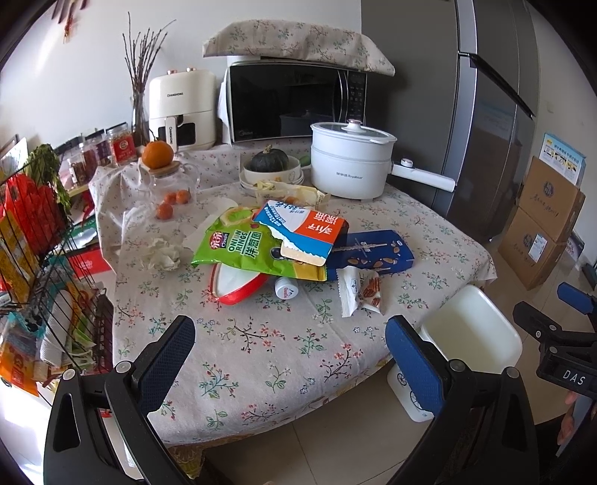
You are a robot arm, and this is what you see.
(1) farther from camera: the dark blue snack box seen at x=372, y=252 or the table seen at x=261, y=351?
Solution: The dark blue snack box
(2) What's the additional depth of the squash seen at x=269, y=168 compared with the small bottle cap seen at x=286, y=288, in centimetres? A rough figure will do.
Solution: 26 centimeters
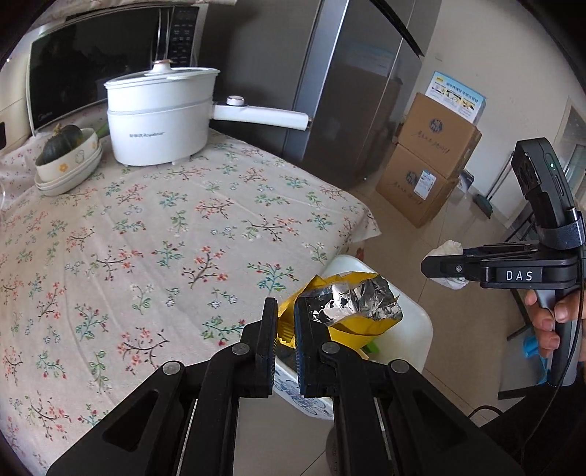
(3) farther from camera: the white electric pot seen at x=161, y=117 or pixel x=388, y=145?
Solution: Pixel x=388, y=145
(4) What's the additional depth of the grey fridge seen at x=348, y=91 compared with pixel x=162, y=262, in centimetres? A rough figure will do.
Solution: 29 centimeters
